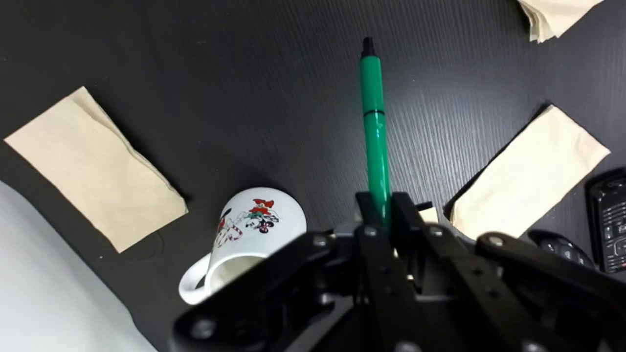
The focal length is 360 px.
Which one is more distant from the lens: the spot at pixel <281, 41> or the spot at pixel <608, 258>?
spot at pixel <608, 258>
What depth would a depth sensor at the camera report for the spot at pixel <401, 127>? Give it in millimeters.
381
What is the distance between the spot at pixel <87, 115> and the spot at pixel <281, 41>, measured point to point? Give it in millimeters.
208
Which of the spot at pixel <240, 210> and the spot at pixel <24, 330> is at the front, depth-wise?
spot at pixel <240, 210>
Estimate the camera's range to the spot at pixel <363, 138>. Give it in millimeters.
386
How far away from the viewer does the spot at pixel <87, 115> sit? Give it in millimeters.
357
